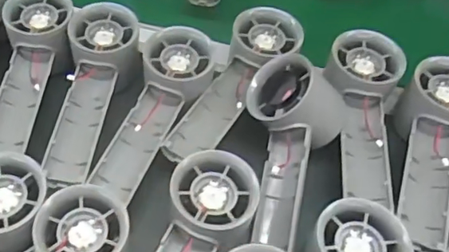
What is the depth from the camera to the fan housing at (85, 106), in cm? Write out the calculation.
Edge pixels: (108, 1), (74, 184)
True size across the view ≈ 14.8 cm
Size in the image = sqrt((108 - 74)^2 + (184 - 1)^2) = 186 px
Focal length ≈ 520 px
Depth = focal length * true size / size in the image = 520 * 14.8 / 186 = 41.4 cm
